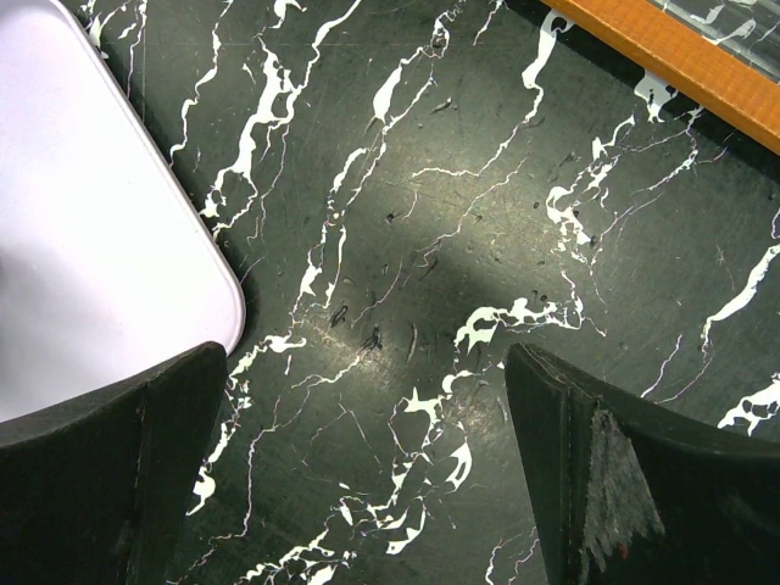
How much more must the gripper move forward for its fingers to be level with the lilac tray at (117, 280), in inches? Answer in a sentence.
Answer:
Measured along the approach axis, the fingertips are short of the lilac tray at (117, 280) by 3.7 inches.
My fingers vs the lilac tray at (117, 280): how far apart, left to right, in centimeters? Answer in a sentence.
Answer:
The left-right offset of the lilac tray at (117, 280) with respect to the end effector is 14.1 centimeters to the left.
